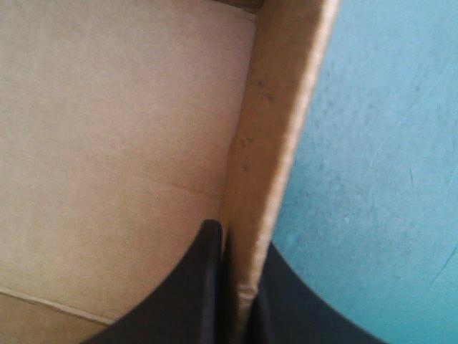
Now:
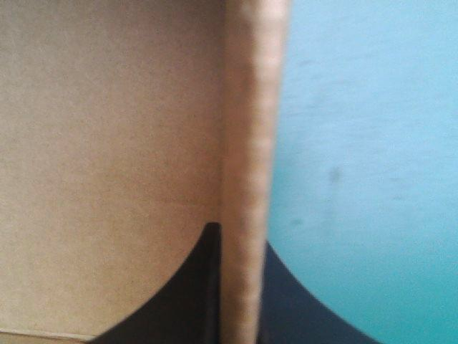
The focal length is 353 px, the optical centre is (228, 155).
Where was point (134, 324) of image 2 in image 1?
on the gripper
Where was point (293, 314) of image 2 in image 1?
on the gripper
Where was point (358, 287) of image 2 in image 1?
out of view
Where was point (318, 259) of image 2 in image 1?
out of view
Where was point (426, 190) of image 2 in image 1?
out of view
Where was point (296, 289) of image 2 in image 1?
on the gripper
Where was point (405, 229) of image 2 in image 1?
out of view
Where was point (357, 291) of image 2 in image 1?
out of view
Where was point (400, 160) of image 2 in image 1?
out of view
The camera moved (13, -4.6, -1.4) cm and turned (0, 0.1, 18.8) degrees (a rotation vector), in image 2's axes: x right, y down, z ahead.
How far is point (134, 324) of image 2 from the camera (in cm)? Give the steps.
Match in image 1: it moves with the camera, so can't triangulate
Estimated depth: about 6.5 cm
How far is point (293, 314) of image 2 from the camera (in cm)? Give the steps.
Match in image 1: it moves with the camera, so can't triangulate
Estimated depth: about 6.9 cm
